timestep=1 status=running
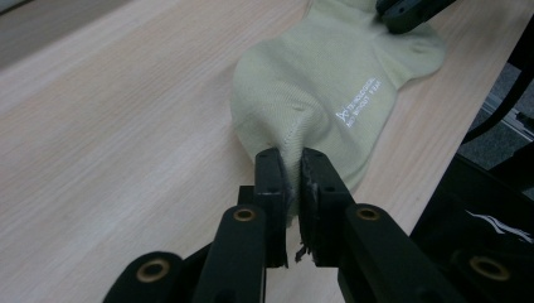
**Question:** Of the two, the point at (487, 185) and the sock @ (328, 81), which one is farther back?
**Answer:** point at (487, 185)

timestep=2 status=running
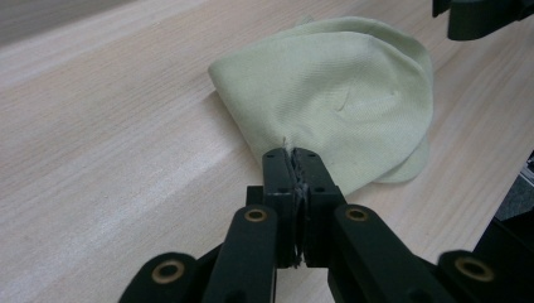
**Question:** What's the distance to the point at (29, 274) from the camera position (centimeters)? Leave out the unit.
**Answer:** 9.4

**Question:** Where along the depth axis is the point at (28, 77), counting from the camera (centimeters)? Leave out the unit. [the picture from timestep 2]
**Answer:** 11.9

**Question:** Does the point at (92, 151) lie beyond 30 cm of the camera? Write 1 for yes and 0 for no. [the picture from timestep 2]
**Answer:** 0

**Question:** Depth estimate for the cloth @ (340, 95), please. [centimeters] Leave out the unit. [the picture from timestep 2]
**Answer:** 11.8

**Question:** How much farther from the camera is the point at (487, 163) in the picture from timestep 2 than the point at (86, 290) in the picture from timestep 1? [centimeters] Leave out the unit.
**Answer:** 4.7

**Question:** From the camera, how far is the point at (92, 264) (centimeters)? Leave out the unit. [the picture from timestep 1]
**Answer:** 11.4

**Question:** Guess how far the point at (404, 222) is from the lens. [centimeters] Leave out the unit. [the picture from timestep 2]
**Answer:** 13.2

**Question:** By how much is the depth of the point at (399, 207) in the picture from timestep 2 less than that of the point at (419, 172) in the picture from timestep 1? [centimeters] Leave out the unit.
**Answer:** 2.3

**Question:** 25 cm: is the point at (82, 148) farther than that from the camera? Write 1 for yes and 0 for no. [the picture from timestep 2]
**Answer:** 0

